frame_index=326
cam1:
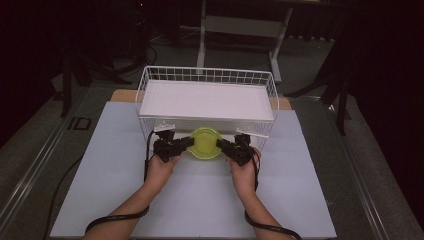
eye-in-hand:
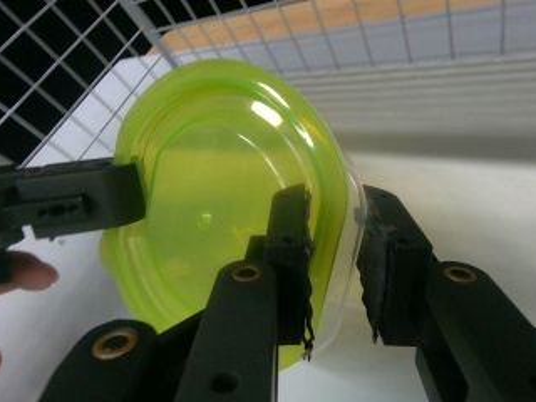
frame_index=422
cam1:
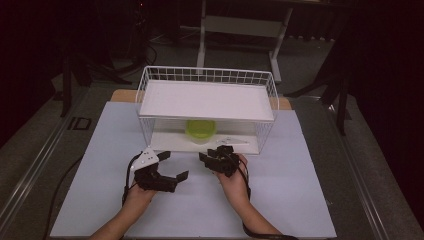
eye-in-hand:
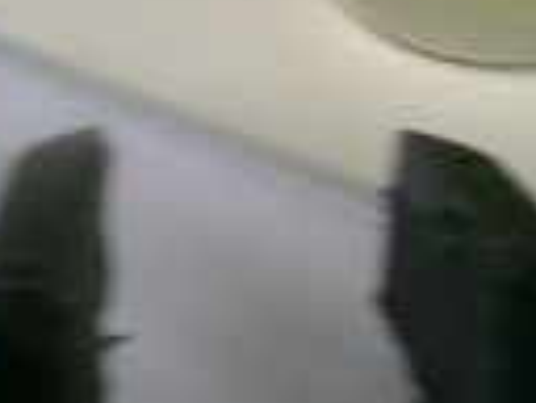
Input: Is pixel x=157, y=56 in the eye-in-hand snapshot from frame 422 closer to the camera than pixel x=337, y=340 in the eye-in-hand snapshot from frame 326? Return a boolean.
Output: false
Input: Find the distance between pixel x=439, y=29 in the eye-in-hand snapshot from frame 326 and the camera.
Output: 9 inches
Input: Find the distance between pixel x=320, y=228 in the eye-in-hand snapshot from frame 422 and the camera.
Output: 7 inches
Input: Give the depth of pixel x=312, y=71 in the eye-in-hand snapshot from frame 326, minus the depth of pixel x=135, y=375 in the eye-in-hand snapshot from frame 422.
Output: 4 inches
